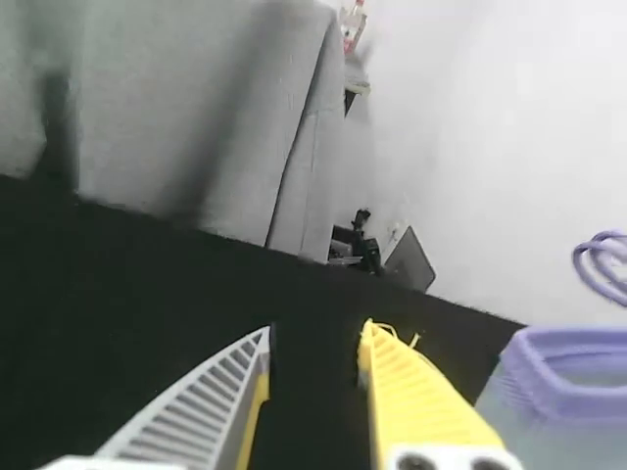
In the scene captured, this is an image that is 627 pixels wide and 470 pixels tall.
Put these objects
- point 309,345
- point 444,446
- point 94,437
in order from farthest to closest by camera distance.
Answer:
point 309,345 → point 94,437 → point 444,446

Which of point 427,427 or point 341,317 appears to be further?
point 341,317

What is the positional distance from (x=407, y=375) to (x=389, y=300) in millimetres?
371

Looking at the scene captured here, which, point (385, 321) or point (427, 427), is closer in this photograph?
point (427, 427)

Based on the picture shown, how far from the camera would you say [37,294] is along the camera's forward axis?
323 millimetres

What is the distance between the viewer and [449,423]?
3.23 inches

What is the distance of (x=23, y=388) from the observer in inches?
10.69

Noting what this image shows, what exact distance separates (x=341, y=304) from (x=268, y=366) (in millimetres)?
317

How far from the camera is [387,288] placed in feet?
1.556

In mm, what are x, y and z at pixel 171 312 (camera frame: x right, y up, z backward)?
(-102, -66, -349)

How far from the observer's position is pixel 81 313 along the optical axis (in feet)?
1.064

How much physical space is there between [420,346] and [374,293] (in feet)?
0.225

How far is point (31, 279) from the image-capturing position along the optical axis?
330 millimetres

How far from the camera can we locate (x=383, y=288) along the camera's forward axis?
472 mm

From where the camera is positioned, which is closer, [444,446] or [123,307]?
[444,446]

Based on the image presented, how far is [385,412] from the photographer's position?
87 mm

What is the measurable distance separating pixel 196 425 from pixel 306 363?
0.935 feet

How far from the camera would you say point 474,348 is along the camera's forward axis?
0.453 metres

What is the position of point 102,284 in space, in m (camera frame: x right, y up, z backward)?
(-0.156, -0.043, -0.349)

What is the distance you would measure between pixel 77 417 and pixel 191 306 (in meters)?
0.112

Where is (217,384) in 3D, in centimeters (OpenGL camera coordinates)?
(-1.9, -3.4, -9.8)

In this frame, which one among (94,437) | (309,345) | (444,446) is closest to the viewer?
(444,446)

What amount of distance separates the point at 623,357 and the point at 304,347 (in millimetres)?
220
